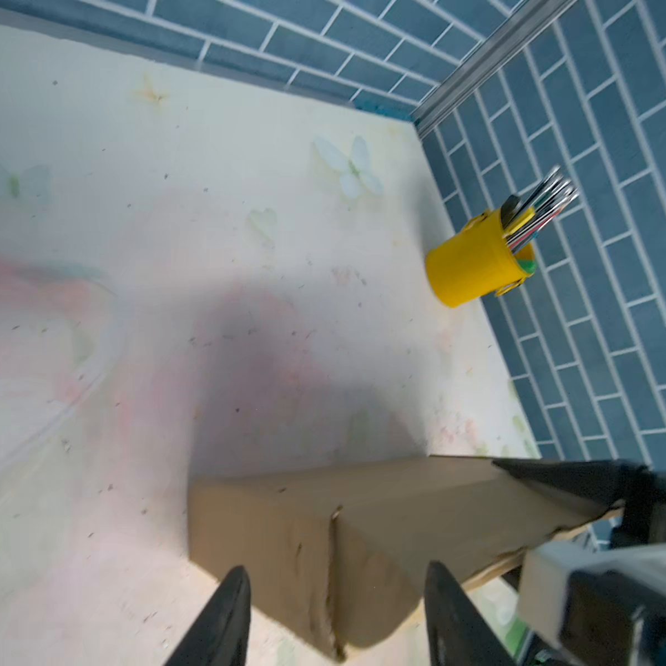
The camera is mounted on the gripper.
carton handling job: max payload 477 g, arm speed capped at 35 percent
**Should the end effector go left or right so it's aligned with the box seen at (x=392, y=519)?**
right

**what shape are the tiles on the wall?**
rectangular, like bricks

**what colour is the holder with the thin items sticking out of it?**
the holder is yellow.

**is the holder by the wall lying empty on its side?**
no, it's not empty, it has a bunch of thin stick-like items in it.

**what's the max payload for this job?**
477 g

